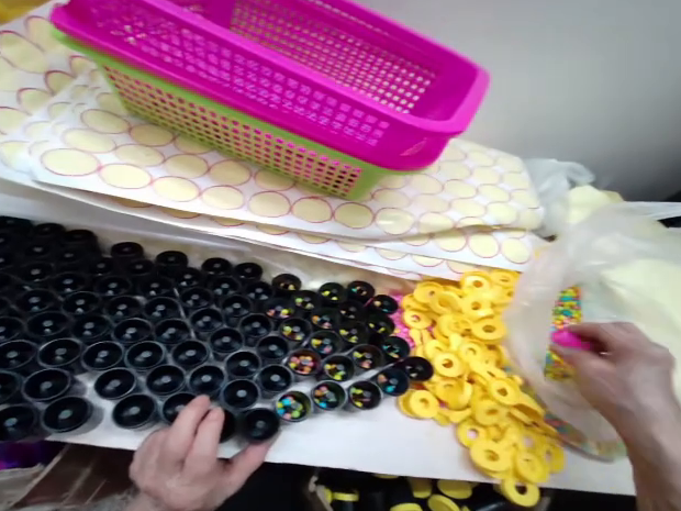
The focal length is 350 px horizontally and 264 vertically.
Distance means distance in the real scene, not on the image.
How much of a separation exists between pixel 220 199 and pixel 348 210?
0.13 meters

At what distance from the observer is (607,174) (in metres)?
0.83

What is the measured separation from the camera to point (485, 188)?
456 mm

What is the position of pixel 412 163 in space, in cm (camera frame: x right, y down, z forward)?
(5.6, -9.7, 29.9)

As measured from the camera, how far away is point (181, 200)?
312 mm

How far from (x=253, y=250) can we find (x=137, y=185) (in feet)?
0.42

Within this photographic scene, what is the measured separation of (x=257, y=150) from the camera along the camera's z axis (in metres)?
0.33

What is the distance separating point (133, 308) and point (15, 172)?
17.4 centimetres

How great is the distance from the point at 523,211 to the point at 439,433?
0.33 m

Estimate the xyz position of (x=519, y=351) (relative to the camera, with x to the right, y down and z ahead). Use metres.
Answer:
(0.169, 0.123, 0.343)

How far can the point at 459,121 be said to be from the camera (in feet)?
0.93

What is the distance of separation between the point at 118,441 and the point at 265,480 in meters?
0.19

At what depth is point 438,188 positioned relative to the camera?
1.433 feet

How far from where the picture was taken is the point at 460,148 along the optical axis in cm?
49.7

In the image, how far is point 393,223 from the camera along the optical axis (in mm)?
372

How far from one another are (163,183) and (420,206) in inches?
10.24

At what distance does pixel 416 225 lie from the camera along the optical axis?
37.5 centimetres

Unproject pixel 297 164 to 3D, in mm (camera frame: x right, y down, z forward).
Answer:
(-42, -111, 332)
